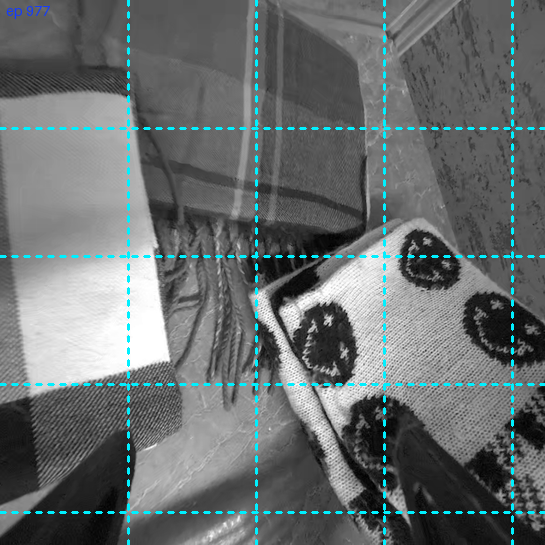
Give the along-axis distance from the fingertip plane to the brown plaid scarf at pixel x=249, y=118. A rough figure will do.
about 228 millimetres
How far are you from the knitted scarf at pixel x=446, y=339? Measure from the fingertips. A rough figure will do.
about 207 millimetres
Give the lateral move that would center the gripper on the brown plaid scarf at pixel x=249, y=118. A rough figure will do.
left: 15 millimetres
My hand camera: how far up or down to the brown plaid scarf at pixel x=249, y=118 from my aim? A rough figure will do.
up: 78 millimetres
